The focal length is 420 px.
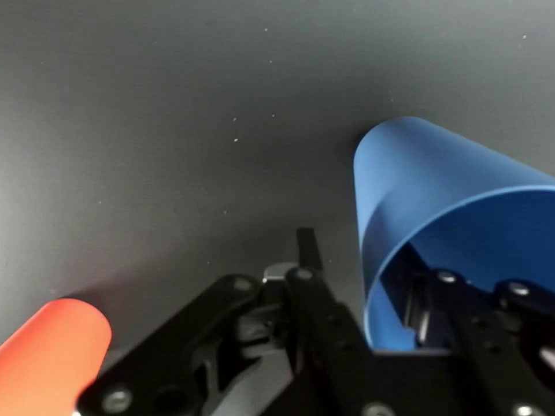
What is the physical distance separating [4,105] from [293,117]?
0.596ft

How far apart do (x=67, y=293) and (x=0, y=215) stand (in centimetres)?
7.5

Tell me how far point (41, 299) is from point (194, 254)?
133 millimetres

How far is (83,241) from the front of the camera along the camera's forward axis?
30.9 centimetres

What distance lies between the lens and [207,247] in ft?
1.009

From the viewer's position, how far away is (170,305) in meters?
0.332

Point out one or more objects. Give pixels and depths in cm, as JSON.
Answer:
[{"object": "blue cup", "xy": [504, 231], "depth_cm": 20.2}, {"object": "pink cup", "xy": [29, 364], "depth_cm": 26.2}, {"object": "matt black tabletop", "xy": [162, 145], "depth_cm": 27.5}]

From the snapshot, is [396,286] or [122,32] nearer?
[396,286]

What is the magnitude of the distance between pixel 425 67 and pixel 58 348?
0.294m

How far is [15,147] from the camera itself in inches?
10.97

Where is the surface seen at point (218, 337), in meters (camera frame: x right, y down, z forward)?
(-0.014, 0.031, 0.100)

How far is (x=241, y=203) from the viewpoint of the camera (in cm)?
29.1

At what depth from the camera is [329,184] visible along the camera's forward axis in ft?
0.928

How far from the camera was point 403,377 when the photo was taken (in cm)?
8.8

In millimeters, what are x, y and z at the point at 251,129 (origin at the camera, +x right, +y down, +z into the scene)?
(-16, -50, 268)

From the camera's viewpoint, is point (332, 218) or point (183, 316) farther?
point (332, 218)

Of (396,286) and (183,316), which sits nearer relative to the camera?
(183,316)

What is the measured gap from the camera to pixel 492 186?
0.118 m
